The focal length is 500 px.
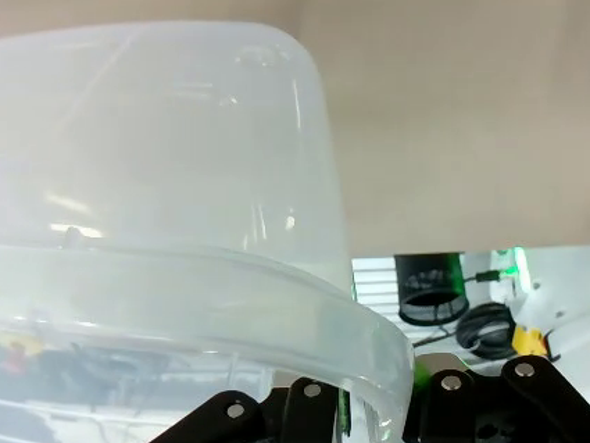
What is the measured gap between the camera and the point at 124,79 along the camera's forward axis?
0.763 ft

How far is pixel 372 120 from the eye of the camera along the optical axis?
273 millimetres

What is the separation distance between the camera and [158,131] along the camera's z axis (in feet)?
0.806

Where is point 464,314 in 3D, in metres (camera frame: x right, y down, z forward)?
(0.190, 0.106, 0.542)

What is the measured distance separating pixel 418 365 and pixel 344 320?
27mm

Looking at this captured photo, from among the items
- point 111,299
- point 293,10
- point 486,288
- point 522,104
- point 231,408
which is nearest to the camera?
point 111,299

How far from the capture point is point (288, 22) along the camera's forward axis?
8.94 inches

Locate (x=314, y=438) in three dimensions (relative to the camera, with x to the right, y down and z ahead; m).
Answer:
(0.003, 0.043, 0.094)

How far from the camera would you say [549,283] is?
47.2cm

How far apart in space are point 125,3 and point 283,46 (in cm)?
8.1

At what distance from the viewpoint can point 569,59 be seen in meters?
0.228

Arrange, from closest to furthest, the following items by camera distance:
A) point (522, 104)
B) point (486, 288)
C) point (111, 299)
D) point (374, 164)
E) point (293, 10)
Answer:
point (111, 299), point (293, 10), point (522, 104), point (374, 164), point (486, 288)

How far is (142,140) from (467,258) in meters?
0.412

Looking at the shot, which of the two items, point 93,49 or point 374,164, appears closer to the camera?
point 93,49

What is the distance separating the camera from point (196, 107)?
24.1 centimetres

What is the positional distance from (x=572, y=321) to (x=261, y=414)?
433 millimetres

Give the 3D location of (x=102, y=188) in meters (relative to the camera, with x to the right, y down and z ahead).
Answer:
(-0.104, -0.018, 0.259)

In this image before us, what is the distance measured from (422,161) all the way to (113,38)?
0.617 feet

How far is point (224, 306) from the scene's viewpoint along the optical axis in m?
0.089

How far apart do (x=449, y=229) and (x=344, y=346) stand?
26.8cm

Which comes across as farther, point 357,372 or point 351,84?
point 351,84

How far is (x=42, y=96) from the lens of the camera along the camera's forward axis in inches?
9.33
